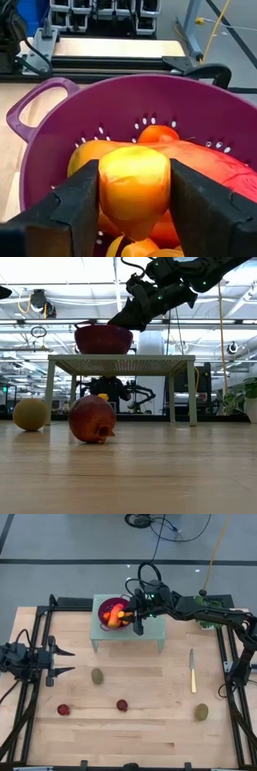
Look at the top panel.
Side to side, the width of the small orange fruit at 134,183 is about 2.4 cm.
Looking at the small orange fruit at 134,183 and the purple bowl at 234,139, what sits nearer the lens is the small orange fruit.
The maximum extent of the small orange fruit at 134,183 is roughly 3.6 cm.
